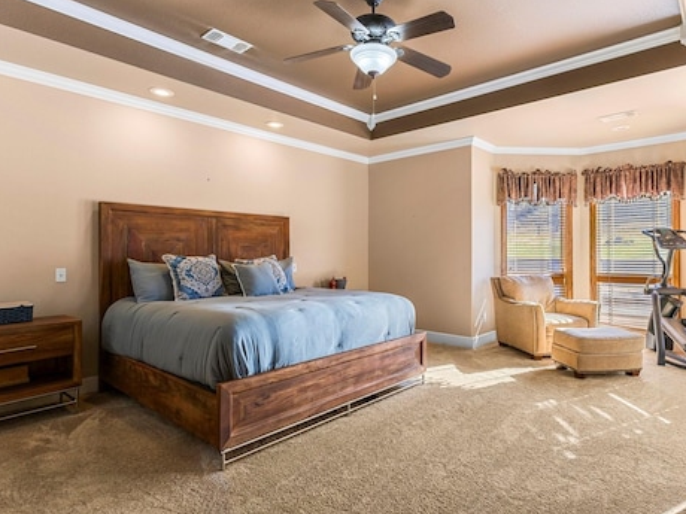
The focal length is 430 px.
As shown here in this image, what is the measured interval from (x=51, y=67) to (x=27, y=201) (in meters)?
1.05

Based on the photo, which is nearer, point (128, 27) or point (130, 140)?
point (128, 27)

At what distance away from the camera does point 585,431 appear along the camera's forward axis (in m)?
2.73

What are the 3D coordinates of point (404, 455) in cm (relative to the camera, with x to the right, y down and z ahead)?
(38, 120, 257)

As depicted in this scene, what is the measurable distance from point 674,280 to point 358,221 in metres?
4.12

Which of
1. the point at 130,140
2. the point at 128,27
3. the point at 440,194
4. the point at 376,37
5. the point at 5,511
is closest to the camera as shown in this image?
the point at 5,511

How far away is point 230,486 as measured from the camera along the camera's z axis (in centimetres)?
233

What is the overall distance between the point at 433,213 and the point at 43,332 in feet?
13.5

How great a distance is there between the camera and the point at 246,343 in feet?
8.71

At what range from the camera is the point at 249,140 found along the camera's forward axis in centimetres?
506

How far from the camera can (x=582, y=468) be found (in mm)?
2276

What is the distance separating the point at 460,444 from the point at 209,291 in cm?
246

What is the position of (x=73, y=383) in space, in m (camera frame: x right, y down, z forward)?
(-1.96, 0.94, 3.41)

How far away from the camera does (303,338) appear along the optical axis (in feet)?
9.75

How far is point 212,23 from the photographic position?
133 inches

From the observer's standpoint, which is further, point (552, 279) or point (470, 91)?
point (552, 279)

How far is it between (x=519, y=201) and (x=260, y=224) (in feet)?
11.0

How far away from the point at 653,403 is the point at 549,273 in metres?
2.66

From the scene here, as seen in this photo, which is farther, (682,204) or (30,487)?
(682,204)

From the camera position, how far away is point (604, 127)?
4.58 metres

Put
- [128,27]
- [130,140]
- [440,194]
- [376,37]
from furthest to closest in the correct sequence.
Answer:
[440,194]
[130,140]
[128,27]
[376,37]

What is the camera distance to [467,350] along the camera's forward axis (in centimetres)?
506

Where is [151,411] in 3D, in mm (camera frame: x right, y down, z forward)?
(-1429, 1176, 3435)
